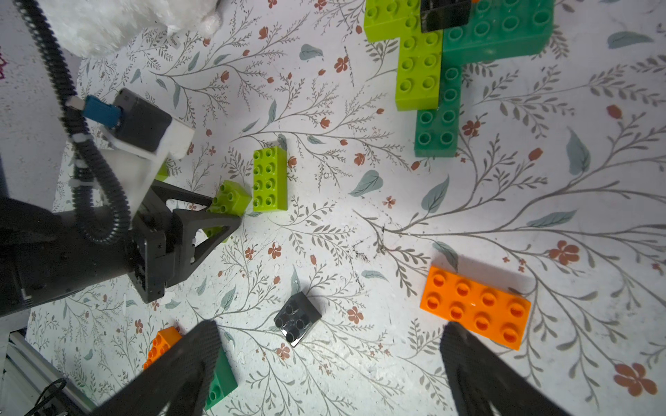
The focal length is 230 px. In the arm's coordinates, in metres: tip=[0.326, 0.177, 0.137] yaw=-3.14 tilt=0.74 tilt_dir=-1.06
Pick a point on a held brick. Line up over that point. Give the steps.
Held brick: at (230, 198)
Spot straight below the gripper: (388, 287)
Offset right in the picture: about -0.174 m
Offset up in the picture: about 0.083 m
Picture right, in the arm's axes = (cos(yaw), sin(yaw)) = (cos(-3.14), sin(-3.14)) = (-1.000, -0.002)
Picture up, in the arm's axes = (-sin(yaw), cos(yaw)) = (0.002, -1.000)
Move = offset right * picture right + offset up * picture up = -0.174 * (-1.000, -0.002) + 0.083 * (0.002, -1.000) = (0.174, -0.083) m
Goal = tip + move = (0.326, 0.177) + (0.174, -0.083) = (0.500, 0.094) m
Distance to move = sqrt(0.174^2 + (-0.083)^2) = 0.193 m
Lined up before moving (within 0.02 m)? 0.193 >= 0.02, so no
